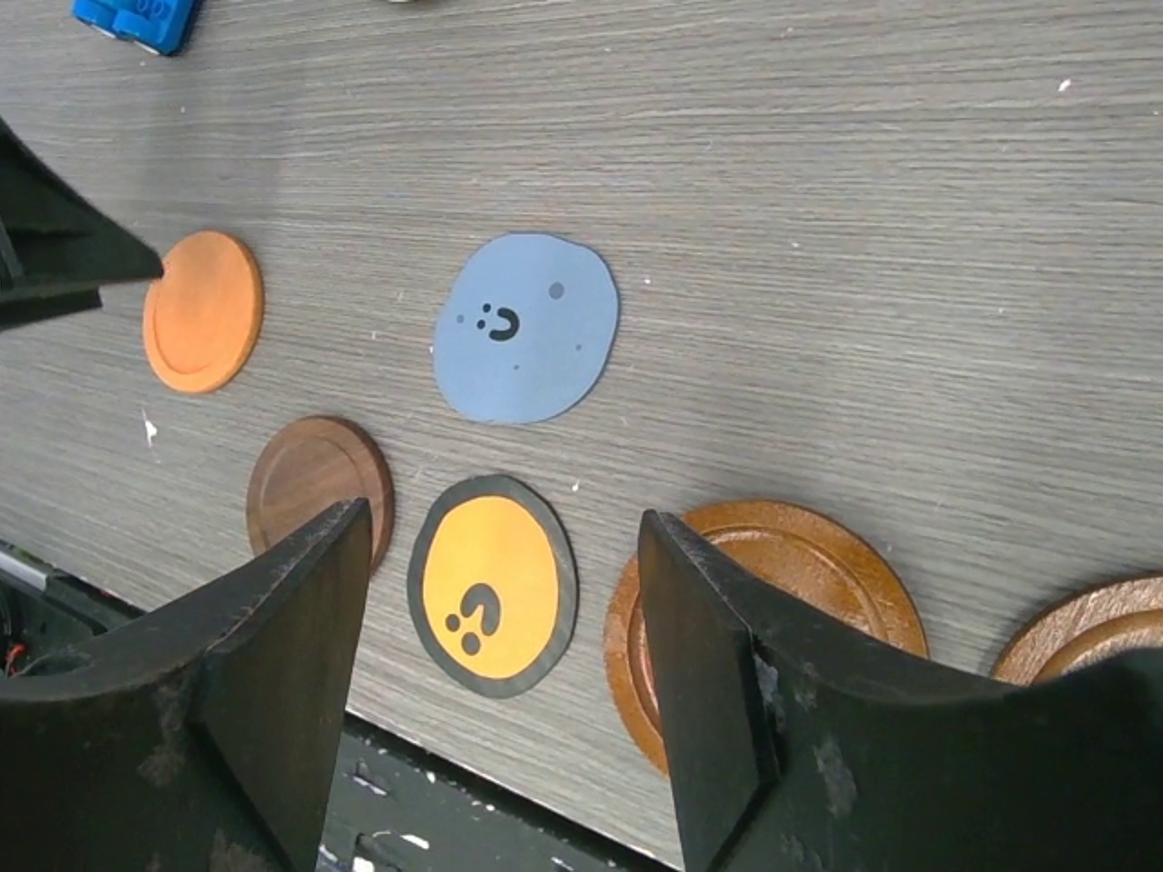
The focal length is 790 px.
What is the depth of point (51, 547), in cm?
48.9
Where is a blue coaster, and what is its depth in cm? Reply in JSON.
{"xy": [533, 307], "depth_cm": 33.0}
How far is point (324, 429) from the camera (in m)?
0.375
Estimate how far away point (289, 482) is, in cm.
38.5
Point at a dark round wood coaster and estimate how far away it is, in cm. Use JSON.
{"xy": [318, 467], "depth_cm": 37.6}
